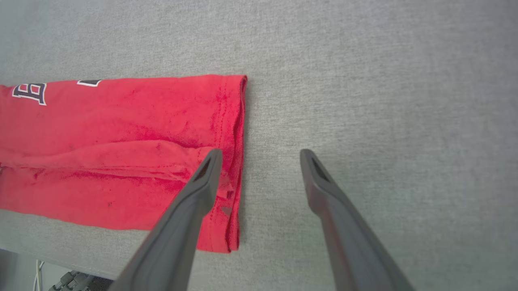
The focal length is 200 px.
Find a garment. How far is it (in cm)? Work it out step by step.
Pixel: (108, 140)
Edges: (121, 229), (123, 79)
Size in the image = √((123 − 121)² + (229 − 79)²) = 150 px
True size ≈ 13.6 cm
Depth = focal length × true size / size in the image = 200 × 13.6 / 150 = 18.1 cm
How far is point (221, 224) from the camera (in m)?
0.141
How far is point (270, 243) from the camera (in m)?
0.141
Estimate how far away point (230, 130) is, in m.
0.147
